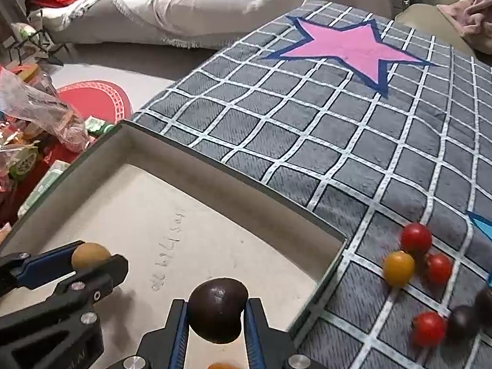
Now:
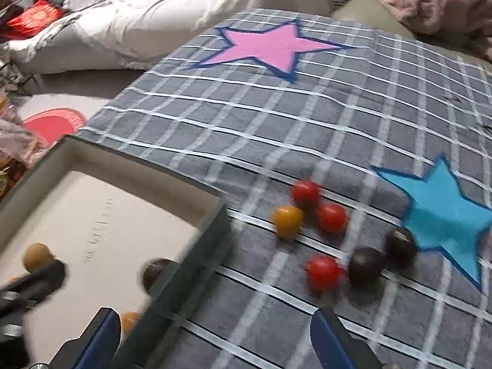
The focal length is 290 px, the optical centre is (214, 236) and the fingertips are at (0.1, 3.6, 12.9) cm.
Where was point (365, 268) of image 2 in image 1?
[464, 329]
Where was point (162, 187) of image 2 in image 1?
[245, 200]
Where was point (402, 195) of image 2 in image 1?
out of view
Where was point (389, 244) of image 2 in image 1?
[481, 301]
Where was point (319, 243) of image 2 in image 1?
[422, 295]
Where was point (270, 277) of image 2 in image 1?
[376, 328]
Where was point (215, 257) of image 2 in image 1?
[321, 301]
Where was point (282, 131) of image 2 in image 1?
[384, 155]
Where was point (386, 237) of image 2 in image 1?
[477, 293]
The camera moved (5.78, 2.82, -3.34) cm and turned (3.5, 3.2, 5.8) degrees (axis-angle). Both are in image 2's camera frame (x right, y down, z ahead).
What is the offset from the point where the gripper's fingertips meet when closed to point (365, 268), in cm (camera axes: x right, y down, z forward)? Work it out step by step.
Match in image 1: (464, 329)
Lens distortion: too large to triangulate
Depth by eye ~ 15.3 cm
Right of the camera ~ 8.9 cm
Down from the camera ~ 1.9 cm
Offset = (right, down, depth) - fingertips = (8.9, 1.9, 15.3) - (0.1, 3.6, 12.9) = (8.8, -1.7, 2.4) cm
Is that point where the fingertips would close? no
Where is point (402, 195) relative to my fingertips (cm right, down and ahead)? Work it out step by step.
Match in image 1: out of view, so can't triangulate
Depth by eye ~ 18.1 cm
Right of the camera ~ 14.0 cm
Down from the camera ~ -3.1 cm
Offset = (right, down, depth) - fingertips = (14.0, -3.1, 18.1) - (0.1, 3.6, 12.9) = (13.9, -6.7, 5.2) cm
Is that point where the fingertips would close? no
